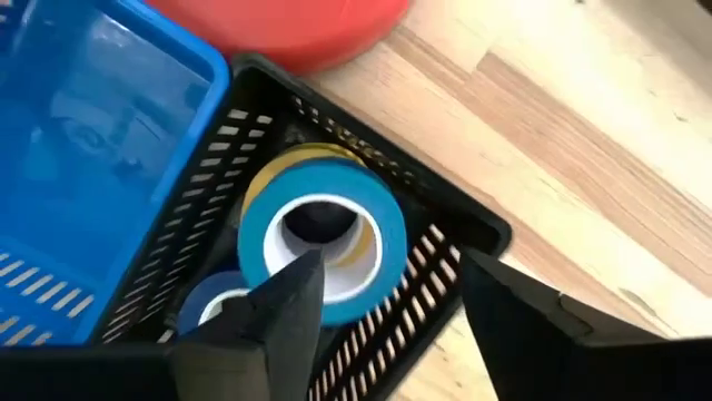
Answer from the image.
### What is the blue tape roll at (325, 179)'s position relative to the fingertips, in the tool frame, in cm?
That's 2.3 centimeters to the left, 2.1 centimeters up and 1.6 centimeters forward.

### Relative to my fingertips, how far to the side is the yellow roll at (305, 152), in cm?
That's 3.3 centimeters to the left.

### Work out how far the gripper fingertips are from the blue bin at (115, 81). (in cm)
About 14.6 centimeters straight-line.

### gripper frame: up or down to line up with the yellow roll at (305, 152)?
In gripper coordinates, the vertical direction toward the yellow roll at (305, 152) is up.

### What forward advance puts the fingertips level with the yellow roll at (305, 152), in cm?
3.8 centimeters ahead.

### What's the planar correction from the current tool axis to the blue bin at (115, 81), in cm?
In the gripper frame, pointing the fingers straight at the blue bin at (115, 81) calls for a shift of 12.0 centimeters to the left and 4.9 centimeters up.

